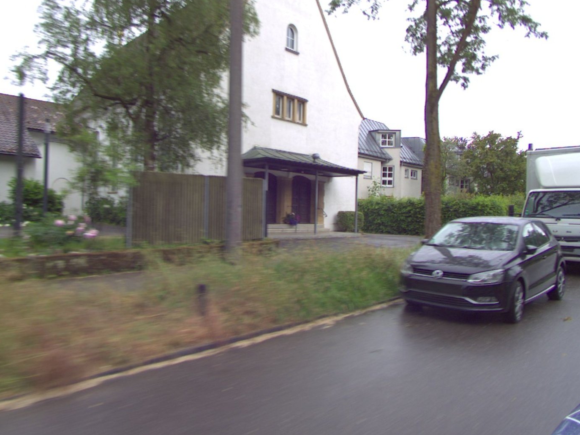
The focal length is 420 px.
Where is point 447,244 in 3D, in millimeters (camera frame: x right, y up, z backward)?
(2543, -416, -7191)

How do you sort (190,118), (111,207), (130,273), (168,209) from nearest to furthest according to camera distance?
1. (130,273)
2. (111,207)
3. (168,209)
4. (190,118)

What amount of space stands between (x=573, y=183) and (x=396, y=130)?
2534 cm

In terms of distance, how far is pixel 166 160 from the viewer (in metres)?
10.4

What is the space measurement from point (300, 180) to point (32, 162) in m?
13.2

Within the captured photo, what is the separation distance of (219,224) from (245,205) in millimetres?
957

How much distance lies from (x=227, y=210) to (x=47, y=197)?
1159 centimetres

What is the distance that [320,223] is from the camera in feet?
71.6

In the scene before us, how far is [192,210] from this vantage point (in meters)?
9.80

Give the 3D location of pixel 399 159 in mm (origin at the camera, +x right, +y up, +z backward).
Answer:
(8980, 4642, -36108)

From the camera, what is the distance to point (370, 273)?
780cm

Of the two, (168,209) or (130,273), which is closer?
(130,273)

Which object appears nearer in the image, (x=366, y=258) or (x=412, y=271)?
(x=412, y=271)

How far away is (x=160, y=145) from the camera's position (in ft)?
37.8

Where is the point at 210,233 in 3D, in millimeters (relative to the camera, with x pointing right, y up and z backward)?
(-1968, -383, -10216)

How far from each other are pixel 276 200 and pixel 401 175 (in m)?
20.5

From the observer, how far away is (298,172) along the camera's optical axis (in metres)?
20.8

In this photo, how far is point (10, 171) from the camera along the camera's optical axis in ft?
59.6

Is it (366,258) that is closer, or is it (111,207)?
(366,258)

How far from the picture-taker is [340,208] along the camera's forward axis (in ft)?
77.1

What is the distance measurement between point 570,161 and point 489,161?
104 ft

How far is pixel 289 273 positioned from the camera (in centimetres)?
721

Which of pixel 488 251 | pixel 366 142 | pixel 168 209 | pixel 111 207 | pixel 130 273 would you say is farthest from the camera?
pixel 366 142
